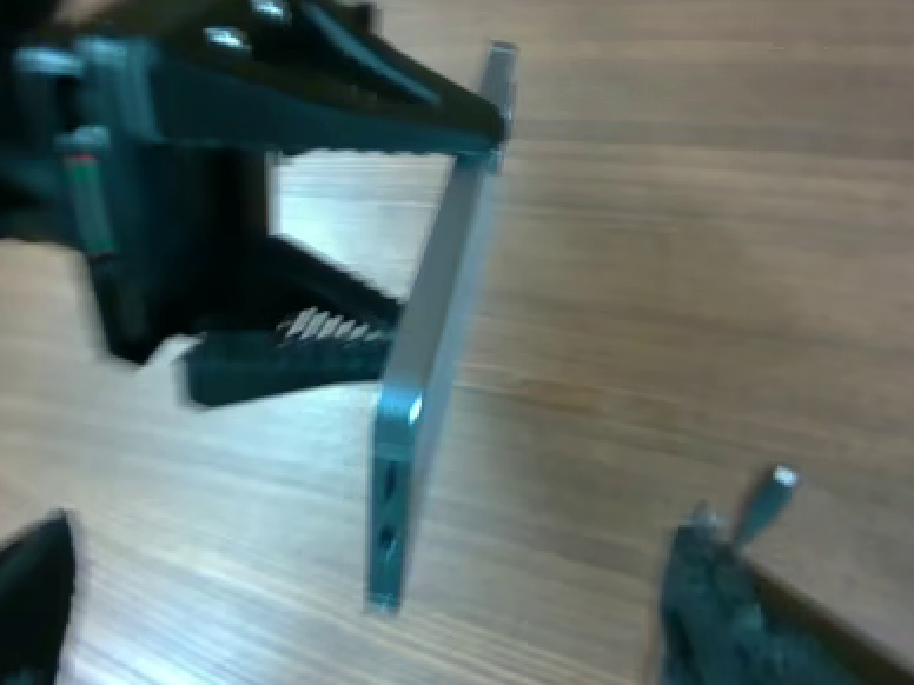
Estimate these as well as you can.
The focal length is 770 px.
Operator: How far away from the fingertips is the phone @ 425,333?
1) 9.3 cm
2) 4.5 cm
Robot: 2
